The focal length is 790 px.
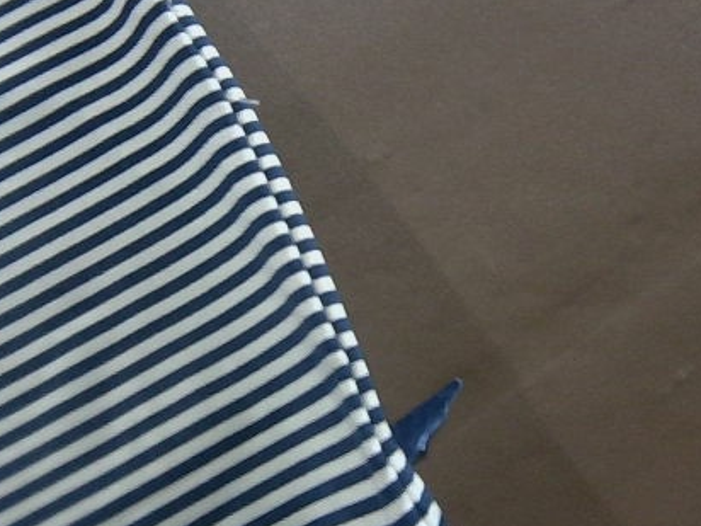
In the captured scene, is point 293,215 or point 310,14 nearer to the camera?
point 293,215

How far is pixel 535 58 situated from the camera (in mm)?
192

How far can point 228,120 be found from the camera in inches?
7.13

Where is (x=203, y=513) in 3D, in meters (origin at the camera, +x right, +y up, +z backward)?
(-0.030, -0.052, -0.168)

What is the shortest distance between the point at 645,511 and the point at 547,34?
0.379 ft

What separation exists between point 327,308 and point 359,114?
52mm

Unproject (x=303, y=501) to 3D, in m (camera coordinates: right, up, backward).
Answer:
(-0.009, -0.049, -0.166)

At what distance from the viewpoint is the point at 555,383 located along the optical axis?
0.184 metres

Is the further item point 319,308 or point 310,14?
point 310,14

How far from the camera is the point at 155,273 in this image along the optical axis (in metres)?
0.182

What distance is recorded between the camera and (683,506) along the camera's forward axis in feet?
0.587

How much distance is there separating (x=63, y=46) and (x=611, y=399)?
6.19 inches

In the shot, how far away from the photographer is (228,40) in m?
0.199

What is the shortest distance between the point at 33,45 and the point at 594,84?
0.460 ft

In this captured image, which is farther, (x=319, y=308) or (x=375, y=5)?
(x=375, y=5)

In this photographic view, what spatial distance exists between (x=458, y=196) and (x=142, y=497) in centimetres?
9.7

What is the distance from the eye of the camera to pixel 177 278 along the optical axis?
0.592 ft

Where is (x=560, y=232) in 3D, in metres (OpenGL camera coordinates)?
(0.051, 0.007, -0.187)

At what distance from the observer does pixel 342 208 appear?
0.629ft

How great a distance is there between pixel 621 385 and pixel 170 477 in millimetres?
103

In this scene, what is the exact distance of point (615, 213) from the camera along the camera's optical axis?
18.6 cm
